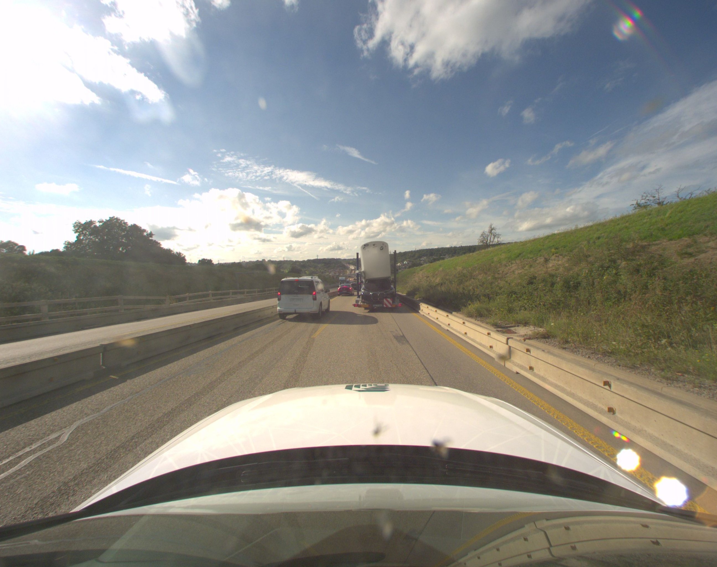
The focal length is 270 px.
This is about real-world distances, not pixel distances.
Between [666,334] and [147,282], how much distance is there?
74.3 meters

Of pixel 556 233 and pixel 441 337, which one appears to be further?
pixel 556 233

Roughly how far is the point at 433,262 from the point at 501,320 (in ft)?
198

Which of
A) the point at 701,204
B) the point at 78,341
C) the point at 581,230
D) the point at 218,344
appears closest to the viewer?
the point at 218,344

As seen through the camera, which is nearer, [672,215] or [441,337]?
[441,337]

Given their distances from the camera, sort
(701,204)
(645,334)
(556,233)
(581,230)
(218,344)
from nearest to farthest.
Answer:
(645,334), (218,344), (701,204), (581,230), (556,233)

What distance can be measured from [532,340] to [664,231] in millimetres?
14163

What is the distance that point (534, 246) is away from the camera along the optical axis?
25915 mm

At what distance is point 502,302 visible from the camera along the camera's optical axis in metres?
10.4

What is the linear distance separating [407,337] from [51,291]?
55.3 meters

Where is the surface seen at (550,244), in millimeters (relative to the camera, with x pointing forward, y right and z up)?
(23685, 16495, 3286)

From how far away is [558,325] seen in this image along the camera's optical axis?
267 inches

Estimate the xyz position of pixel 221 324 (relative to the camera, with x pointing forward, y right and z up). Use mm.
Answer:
(8500, -4512, -1332)

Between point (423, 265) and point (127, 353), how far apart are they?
237ft

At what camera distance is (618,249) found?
13551 mm

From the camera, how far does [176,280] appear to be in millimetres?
68087

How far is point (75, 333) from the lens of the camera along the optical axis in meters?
9.53

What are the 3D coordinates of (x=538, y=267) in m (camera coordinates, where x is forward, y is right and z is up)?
(19.50, 12.76, 1.01)

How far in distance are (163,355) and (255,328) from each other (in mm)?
3442

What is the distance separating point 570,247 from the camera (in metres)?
19.5

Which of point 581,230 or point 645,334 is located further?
point 581,230

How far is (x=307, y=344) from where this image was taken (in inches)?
267

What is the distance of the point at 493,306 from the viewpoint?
10.4 meters
